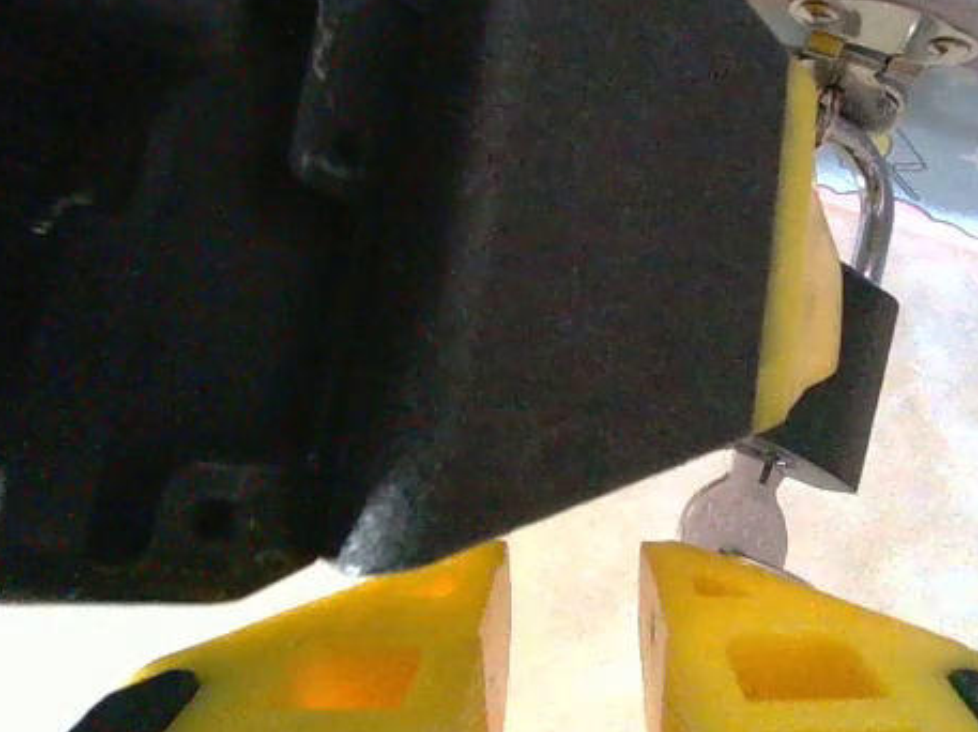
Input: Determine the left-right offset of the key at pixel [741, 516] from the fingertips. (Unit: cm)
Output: right 2.2 cm
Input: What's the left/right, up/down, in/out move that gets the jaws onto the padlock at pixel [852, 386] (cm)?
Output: right 3.6 cm; up 1.0 cm; forward 2.4 cm
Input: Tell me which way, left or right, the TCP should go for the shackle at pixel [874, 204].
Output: right
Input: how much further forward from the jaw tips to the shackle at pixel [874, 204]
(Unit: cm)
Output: about 4.8 cm
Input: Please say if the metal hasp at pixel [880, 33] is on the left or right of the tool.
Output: right
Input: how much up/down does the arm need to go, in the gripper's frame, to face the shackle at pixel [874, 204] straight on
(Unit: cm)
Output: up 2.6 cm
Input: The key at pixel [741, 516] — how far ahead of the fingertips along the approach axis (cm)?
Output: about 1.6 cm
